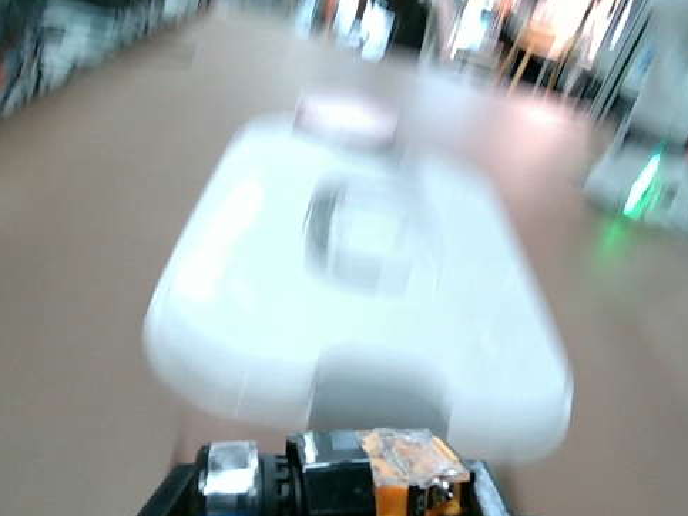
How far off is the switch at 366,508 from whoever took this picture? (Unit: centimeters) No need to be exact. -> Somewhere near 13 cm.
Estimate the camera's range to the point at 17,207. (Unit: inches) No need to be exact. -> About 23 in.
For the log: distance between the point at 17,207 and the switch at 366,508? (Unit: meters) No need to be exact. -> My estimate is 0.58 m.
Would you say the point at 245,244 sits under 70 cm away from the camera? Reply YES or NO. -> YES
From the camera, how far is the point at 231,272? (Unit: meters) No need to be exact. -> Depth: 0.32 m.
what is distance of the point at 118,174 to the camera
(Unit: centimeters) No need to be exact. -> The depth is 70 cm.
